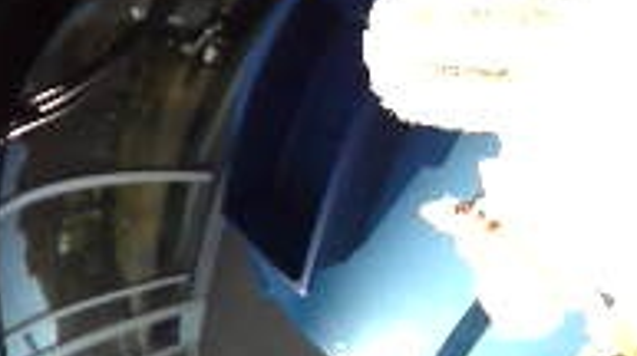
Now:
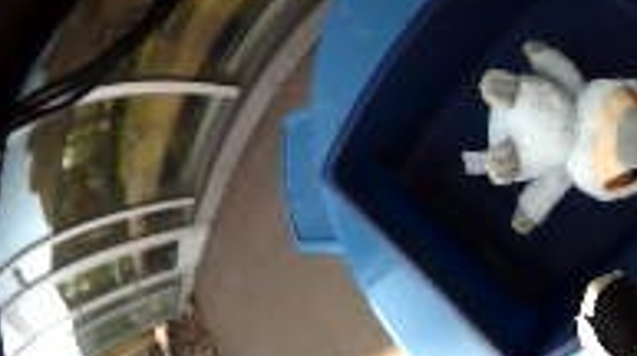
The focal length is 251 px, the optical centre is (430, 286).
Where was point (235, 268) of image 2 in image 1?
[233, 337]
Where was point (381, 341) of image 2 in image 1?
out of view
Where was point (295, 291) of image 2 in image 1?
[285, 347]
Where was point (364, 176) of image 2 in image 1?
[245, 210]
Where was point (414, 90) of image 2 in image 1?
[254, 158]
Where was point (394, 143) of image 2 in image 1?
[257, 188]
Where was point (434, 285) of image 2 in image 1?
[259, 250]
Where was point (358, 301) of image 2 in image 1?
hidden
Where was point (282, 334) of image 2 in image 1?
out of view
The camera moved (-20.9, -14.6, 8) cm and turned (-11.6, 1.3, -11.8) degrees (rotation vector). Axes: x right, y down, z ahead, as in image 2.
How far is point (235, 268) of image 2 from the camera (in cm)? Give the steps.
Match in image 1: (233, 337)
Lens distortion: too large to triangulate
Depth by eye ≈ 184.9 cm
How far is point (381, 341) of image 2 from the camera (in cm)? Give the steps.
Match in image 1: out of view, so can't triangulate
Depth by eye ≈ 135.8 cm
